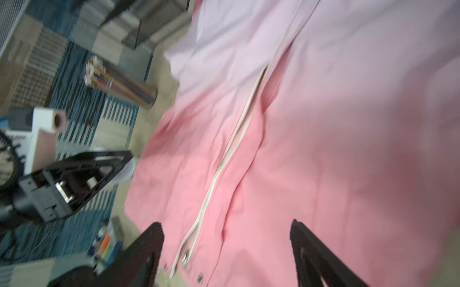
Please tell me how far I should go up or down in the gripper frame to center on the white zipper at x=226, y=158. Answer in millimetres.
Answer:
71 millimetres down.
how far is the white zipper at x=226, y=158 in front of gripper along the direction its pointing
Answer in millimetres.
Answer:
Approx. 188 millimetres.
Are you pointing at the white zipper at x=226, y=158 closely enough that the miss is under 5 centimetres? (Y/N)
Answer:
N
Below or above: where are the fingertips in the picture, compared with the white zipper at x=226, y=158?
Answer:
Below.
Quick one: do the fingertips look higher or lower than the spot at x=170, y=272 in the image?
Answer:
Higher.
